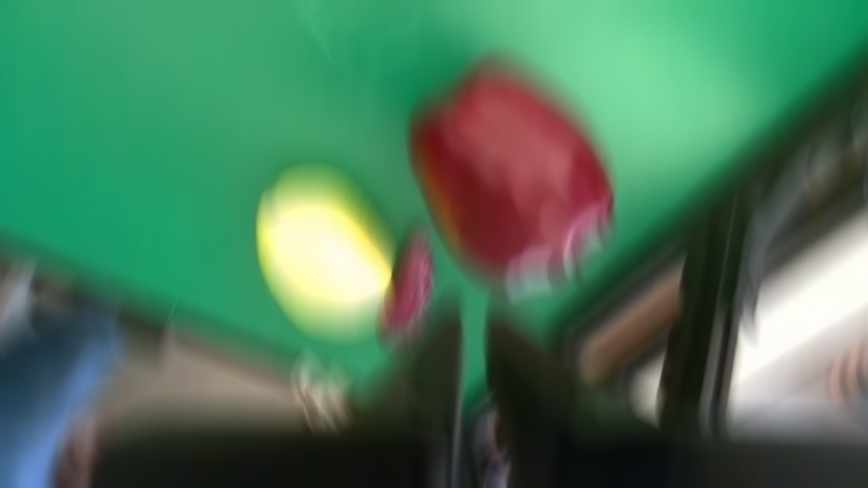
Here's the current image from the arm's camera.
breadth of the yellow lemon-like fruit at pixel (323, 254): 65mm.
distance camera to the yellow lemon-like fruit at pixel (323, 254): 180mm.
